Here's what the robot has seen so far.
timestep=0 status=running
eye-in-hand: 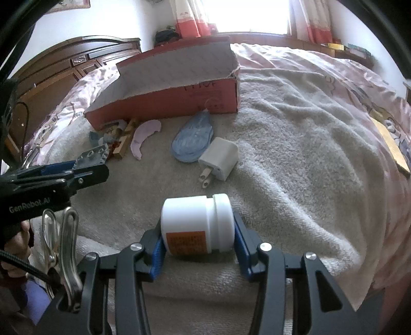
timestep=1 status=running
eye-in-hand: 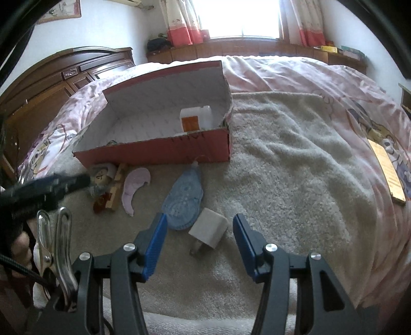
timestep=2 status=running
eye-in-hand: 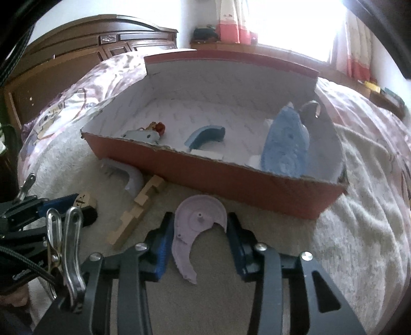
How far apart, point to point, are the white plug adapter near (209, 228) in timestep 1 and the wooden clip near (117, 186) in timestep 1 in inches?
about 5.7 inches

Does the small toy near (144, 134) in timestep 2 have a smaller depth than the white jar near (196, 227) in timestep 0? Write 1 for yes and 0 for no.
0

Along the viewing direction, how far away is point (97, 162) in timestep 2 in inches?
about 7.2 inches

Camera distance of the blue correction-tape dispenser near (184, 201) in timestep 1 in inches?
about 6.4 inches

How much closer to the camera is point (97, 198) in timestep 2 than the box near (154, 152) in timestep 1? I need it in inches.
1.8 inches

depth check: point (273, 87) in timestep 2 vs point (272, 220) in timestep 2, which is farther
point (273, 87) in timestep 2

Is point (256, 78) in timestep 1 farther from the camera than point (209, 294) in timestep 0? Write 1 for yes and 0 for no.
1

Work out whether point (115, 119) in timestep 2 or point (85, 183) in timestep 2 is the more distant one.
point (115, 119) in timestep 2

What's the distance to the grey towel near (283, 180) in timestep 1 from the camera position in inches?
about 6.5 inches

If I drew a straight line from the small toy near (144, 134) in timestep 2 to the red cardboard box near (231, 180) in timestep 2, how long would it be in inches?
about 4.6 inches

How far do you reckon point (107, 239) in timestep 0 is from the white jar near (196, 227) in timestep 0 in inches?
about 4.1 inches

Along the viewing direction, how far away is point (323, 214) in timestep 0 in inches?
about 4.0 inches

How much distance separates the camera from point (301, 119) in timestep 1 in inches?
about 9.0 inches

